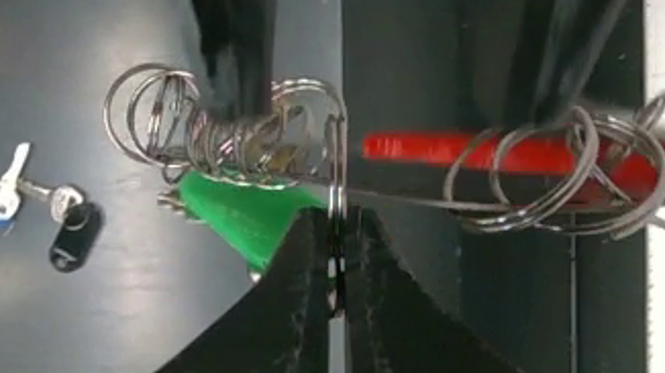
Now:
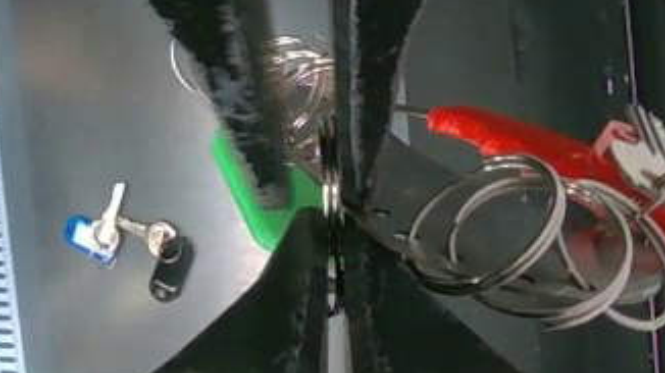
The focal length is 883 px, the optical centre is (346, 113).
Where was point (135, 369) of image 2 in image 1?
[25, 344]
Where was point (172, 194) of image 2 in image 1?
[80, 157]
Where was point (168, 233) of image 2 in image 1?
[74, 198]
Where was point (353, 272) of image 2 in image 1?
on the gripper
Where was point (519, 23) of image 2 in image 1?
[463, 0]
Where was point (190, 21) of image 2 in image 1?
moved
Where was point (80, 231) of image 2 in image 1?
out of view
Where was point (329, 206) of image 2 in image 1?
on the gripper
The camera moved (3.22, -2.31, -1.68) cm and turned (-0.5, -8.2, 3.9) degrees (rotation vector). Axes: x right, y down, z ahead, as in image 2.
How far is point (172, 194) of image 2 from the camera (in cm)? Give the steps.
In image 1: (80, 157)
Lens distortion: small
With the camera's turn undone = (80, 157) rotated by (0.5, 8.2, -3.9) degrees = (216, 161)
Shift in x = 216 - 172 = 44 px
Pixels from centre = 216 - 346 = -130 px
Depth = (focal length * move right - pixels from centre * move ahead) / shift = (883 * 3.22 - (-130) * (-1.68)) / 44 = (2843.26 - 218.4) / 44 = 2624.86 / 44 = 59.7 cm
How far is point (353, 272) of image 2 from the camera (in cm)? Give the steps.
In image 1: it moves with the camera, so can't triangulate
Depth by eye: about 10.9 cm
